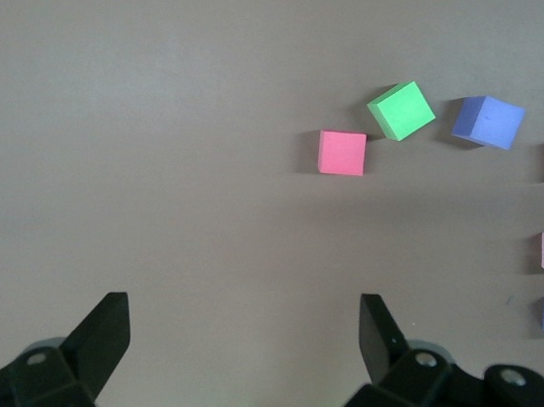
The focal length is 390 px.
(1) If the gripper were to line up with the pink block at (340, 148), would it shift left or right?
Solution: right
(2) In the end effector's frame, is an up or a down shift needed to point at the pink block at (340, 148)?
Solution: up
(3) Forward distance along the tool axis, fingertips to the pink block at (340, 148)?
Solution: 15.7 in
